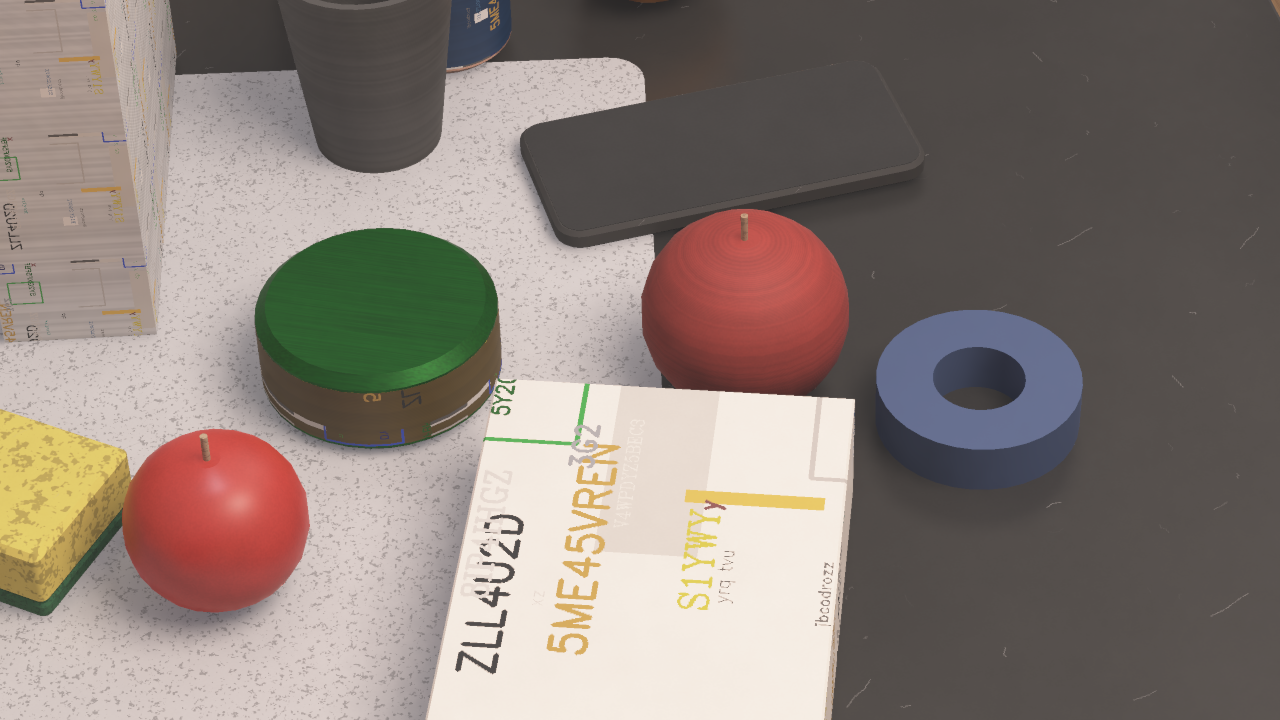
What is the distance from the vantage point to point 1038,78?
1.366m

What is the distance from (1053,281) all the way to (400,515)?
259 mm

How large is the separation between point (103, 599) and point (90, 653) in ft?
0.080

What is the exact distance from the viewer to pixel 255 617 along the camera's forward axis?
1162mm

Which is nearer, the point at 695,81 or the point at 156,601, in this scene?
the point at 156,601

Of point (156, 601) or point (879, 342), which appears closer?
point (156, 601)

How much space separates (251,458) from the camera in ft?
3.742

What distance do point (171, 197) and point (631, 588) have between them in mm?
307

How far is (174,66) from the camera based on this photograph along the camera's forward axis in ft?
4.517

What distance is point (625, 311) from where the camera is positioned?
4.166ft

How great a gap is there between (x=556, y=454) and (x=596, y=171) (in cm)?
19.2

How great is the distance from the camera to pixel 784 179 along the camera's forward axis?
1309 mm

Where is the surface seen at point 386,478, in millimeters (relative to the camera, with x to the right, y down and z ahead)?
(-87, 41, 1209)

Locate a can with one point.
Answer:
[378, 338]

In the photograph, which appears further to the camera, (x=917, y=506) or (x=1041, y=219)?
(x=1041, y=219)

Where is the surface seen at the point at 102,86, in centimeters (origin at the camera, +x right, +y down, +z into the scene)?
(-18.2, -9.2, 118.9)

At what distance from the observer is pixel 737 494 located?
44.75 inches

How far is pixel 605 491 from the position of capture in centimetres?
113.9
